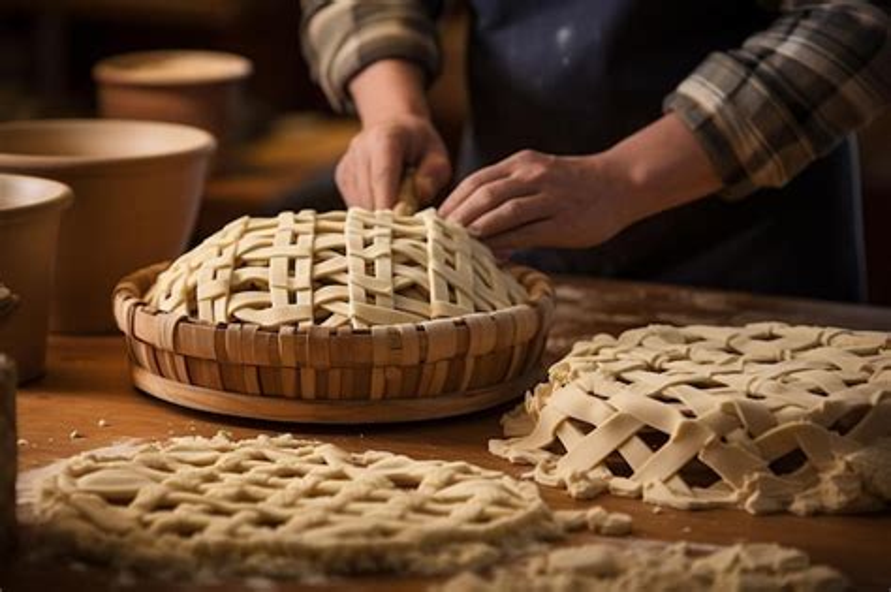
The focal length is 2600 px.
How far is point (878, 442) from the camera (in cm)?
172.4
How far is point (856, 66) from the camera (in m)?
2.19
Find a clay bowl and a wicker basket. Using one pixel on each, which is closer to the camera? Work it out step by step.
Clay bowl: at (173, 89), depth ~ 277.8 cm
Wicker basket: at (337, 361), depth ~ 182.3 cm
Compare the depths: 182.3 < 277.8
Closer: wicker basket
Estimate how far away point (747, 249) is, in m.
2.42
